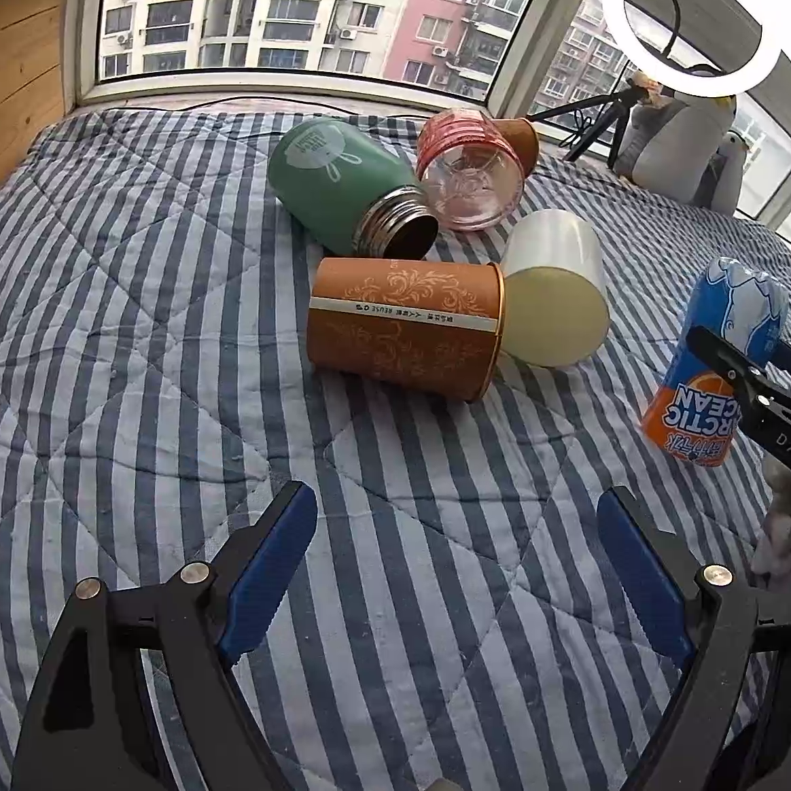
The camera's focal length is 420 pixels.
Input: If a printer prints this photo starting from its bottom edge, which of the green steel flask or the orange patterned cup at 408,323 gets printed first?
Output: The orange patterned cup.
Input: If a caption for this image read 'the green steel flask is on the left, the blue-orange printed cup at 691,418 is on the right', would the caption contain an error?
Output: No.
Input: Using only one horizontal arrow key, which one, right or left, walks a crosshair from the green steel flask onto the blue-orange printed cup at 691,418?
Output: Right.
Input: Passing an item from the spot of the orange patterned cup at 408,323 to the spot of the white cup at 555,295, which image direction does it move: left or right?
Output: Right.
